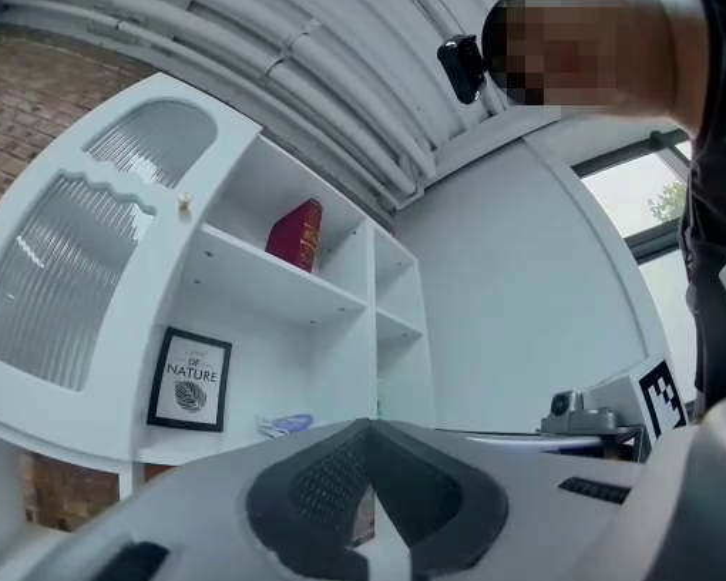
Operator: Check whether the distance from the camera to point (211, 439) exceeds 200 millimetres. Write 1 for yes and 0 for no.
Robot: 1
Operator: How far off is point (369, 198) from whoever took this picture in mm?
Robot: Roughly 1464 millimetres
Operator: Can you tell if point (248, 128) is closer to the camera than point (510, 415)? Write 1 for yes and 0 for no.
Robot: 1
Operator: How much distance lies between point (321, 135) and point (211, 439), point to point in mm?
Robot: Roughly 1295 millimetres
